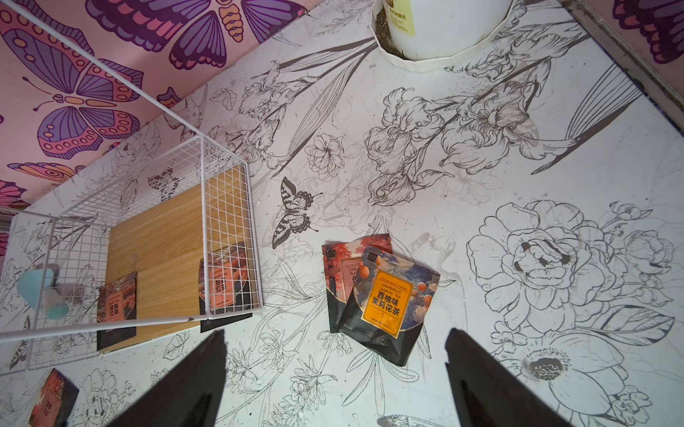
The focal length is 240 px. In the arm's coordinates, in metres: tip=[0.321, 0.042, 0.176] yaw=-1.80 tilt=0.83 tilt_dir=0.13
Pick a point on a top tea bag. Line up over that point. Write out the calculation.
Top tea bag: at (387, 304)
Going straight down, the gripper lands at: (395, 313)
Error right in the image ≈ -0.007 m
Error up in the image ≈ 0.008 m
Image right, in the arm's axes = (cos(yaw), sin(yaw)) = (cos(-1.80), sin(-1.80)) = (-0.227, -0.974)
Image up, in the arm's axes = (-sin(yaw), cos(yaw)) = (0.974, -0.227)
Move = error right · image right + error up · image up = -0.007 · (-0.227, -0.974) + 0.008 · (0.974, -0.227) = (0.009, 0.005) m
New position = tip + move = (0.321, 0.042) + (0.009, 0.005) = (0.330, 0.047) m
Length of the move = √(0.009² + 0.005²) = 0.010 m
Lined up to begin with (within 0.02 m)? 0.010 < 0.02, so yes
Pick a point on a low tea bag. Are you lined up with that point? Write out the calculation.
Low tea bag: at (116, 307)
Going straight down, the gripper lands at: (395, 313)
Error right in the image ≈ -0.412 m
Error up in the image ≈ -0.007 m, after correcting for the viewing angle (in raw pixels, the point is above the landing spot)
Image right, in the arm's axes = (cos(yaw), sin(yaw)) = (cos(-1.80), sin(-1.80)) = (-0.227, -0.974)
Image up, in the arm's axes = (-sin(yaw), cos(yaw)) = (0.974, -0.227)
Move = error right · image right + error up · image up = -0.412 · (-0.227, -0.974) + (-0.007) · (0.974, -0.227) = (0.087, 0.403) m
New position = tip + move = (0.321, 0.042) + (0.087, 0.403) = (0.408, 0.445) m
Length of the move = √(0.087² + 0.403²) = 0.412 m
Lined up (within 0.02 m)? 0.412 ≥ 0.02, so no
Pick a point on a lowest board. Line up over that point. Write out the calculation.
Lowest board: at (167, 240)
Going straight down, the gripper lands at: (395, 313)
Error right in the image ≈ -0.337 m
Error up in the image ≈ 0.085 m
Image right, in the arm's axes = (cos(yaw), sin(yaw)) = (cos(-1.80), sin(-1.80)) = (-0.227, -0.974)
Image up, in the arm's axes = (-sin(yaw), cos(yaw)) = (0.974, -0.227)
Move = error right · image right + error up · image up = -0.337 · (-0.227, -0.974) + 0.085 · (0.974, -0.227) = (0.159, 0.309) m
New position = tip + move = (0.321, 0.042) + (0.159, 0.309) = (0.480, 0.351) m
Length of the move = √(0.159² + 0.309²) = 0.348 m
Lined up to begin with (within 0.02 m)? 0.348 ≥ 0.02, so no
